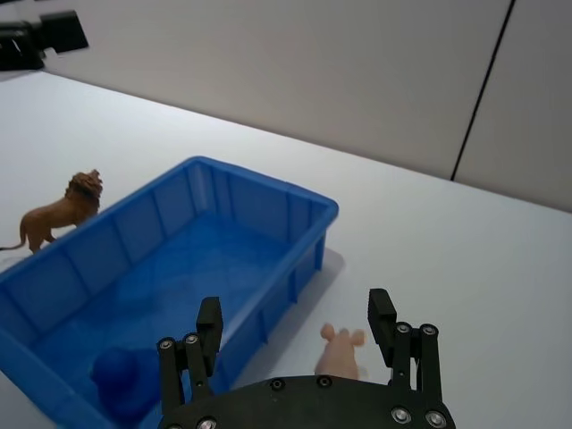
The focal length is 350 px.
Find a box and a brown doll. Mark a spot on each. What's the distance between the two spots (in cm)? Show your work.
Box: at (259, 179), depth: about 35.1 cm
Brown doll: at (60, 211), depth: about 35.7 cm
Gap in the image plane: about 20.7 cm
Depth gap = 35.7 - 35.1 = 0.6 cm
Total distance = sqrt(gap in the image plane^2 + depth gap^2) = sqrt(20.7^2 + 0.6^2) = 20.7 cm
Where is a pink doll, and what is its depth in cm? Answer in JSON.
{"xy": [340, 356], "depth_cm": 23.2}
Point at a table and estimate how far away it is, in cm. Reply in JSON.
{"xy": [429, 233], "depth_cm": 39.6}
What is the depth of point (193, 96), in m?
0.642
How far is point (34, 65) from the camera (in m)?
0.183
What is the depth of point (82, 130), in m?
0.600
